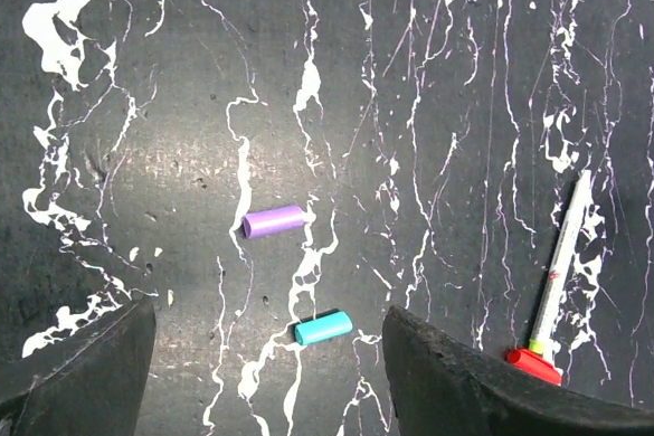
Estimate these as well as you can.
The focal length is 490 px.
(1) Could you work out how far sideways the hand must move to line up with the red cap located at [532, 359] (centimetres)?
Solution: Roughly 17.6 centimetres right.
(2) What's the distance between the gripper's fingertips and the purple cap located at [268, 221] (centimetres)?
Solution: Estimated at 10.7 centimetres.
(3) How far ahead of your fingertips is the red cap located at [532, 359], counting only the way the gripper faces (centimetres)?
Solution: That'd be 7.1 centimetres.
